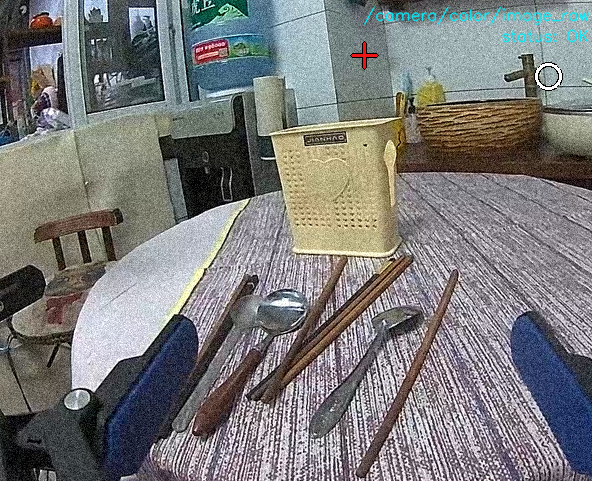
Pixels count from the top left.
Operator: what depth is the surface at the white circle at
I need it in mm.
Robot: 1006mm
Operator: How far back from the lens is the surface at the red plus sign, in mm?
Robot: 1211mm
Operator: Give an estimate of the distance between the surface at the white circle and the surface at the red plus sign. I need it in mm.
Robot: 645mm
